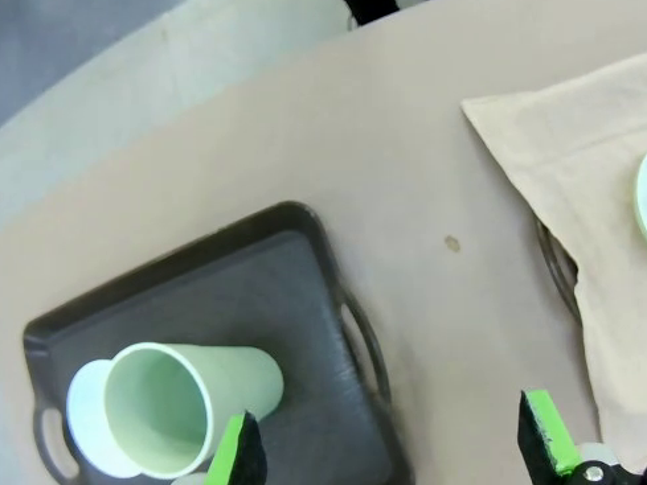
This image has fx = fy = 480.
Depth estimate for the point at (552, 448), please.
9.6cm
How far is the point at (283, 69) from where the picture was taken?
47.4cm
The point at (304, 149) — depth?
45.4cm
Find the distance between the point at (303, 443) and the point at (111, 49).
180.5cm
